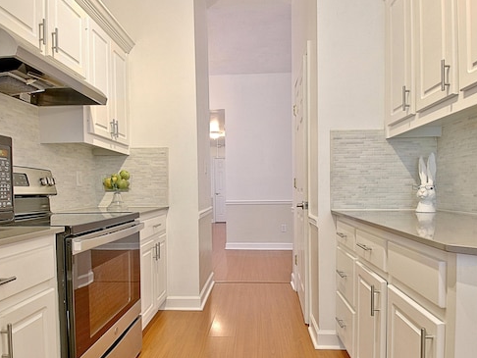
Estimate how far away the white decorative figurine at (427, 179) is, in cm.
200.2
